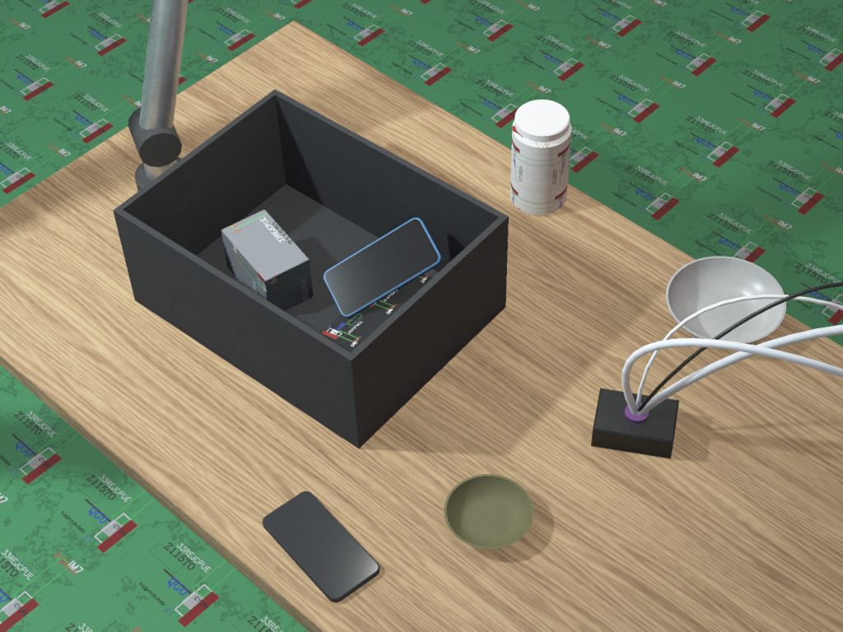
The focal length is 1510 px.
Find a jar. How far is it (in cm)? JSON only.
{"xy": [540, 157], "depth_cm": 203.9}
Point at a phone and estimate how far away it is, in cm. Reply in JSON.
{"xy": [321, 546], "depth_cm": 176.0}
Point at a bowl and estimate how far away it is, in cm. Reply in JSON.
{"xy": [720, 285], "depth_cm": 202.1}
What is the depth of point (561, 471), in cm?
183.5
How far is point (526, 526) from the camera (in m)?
1.76
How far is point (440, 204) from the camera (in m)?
1.95
